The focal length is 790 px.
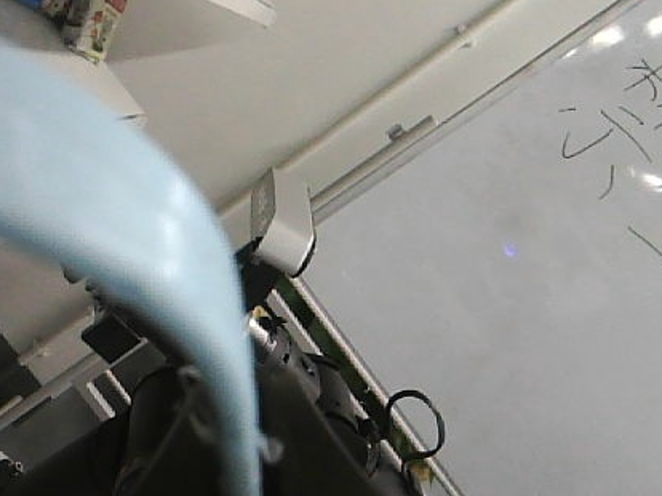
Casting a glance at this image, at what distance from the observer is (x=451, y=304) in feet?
3.795

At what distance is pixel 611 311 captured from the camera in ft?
3.693

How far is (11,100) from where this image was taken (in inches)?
2.63

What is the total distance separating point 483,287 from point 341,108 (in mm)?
434

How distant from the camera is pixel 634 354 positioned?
1.129m

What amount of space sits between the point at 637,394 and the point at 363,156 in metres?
0.567

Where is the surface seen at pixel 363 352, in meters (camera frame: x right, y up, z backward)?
(0.047, -0.156, -1.186)

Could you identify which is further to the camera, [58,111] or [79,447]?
[79,447]

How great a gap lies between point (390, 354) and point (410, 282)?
112 mm

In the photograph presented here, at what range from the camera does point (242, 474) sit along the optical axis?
0.087 m

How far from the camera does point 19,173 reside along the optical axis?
66 millimetres

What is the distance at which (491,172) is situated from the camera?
3.677ft

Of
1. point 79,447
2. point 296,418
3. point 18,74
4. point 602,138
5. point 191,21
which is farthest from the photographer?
point 191,21

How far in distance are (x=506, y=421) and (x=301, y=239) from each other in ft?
2.825

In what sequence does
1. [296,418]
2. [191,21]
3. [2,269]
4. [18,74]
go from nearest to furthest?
[18,74], [296,418], [191,21], [2,269]

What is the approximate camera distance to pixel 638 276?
43.87 inches

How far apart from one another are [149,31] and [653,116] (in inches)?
33.22

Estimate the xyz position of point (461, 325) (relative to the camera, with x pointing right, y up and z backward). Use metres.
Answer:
(0.184, -0.111, -1.159)

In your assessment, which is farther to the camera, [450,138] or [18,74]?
[450,138]

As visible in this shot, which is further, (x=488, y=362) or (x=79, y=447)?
(x=488, y=362)

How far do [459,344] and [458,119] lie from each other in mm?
321

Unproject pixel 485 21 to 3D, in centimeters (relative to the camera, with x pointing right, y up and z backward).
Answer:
(25.2, 37.4, -133.9)

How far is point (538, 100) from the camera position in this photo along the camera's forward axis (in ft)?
3.609
